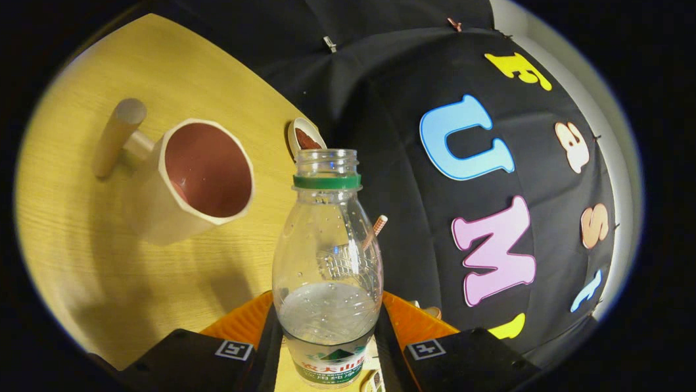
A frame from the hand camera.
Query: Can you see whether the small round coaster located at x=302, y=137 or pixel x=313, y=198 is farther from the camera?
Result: small round coaster located at x=302, y=137
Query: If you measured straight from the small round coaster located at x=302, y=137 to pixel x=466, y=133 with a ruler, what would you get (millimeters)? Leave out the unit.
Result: 525
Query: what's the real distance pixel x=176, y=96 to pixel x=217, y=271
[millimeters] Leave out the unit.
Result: 319
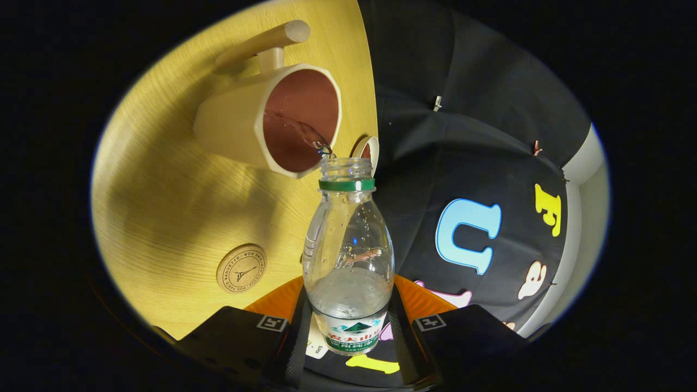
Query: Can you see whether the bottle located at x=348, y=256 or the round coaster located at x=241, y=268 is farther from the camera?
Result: round coaster
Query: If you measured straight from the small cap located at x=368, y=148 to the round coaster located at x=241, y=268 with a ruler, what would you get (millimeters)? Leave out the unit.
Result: 517
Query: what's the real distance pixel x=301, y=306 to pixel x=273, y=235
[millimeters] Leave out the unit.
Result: 217
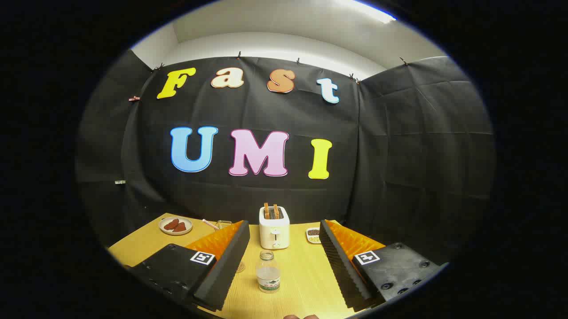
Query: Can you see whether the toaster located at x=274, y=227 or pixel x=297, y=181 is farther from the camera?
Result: pixel x=297, y=181
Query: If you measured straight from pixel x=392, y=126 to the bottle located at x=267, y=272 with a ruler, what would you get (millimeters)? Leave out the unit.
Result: 1158
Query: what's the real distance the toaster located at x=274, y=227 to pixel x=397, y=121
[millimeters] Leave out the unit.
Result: 1084
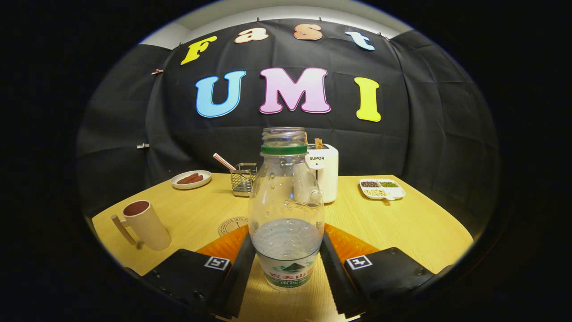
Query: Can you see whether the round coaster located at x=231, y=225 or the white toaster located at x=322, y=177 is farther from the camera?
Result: white toaster
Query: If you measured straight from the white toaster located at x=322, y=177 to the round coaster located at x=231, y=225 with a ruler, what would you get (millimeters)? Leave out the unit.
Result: 261
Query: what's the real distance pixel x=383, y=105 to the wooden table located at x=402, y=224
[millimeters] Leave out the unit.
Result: 709
